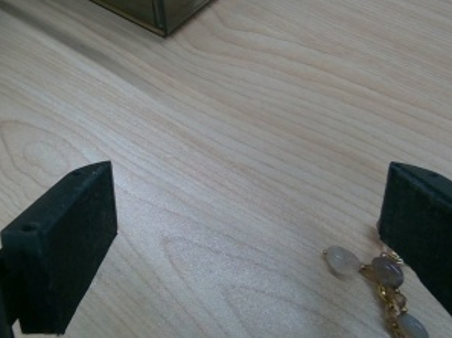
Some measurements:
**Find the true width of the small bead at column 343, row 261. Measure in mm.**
Somewhere near 12 millimetres.

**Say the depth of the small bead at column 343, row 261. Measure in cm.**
Its depth is about 11.9 centimetres.

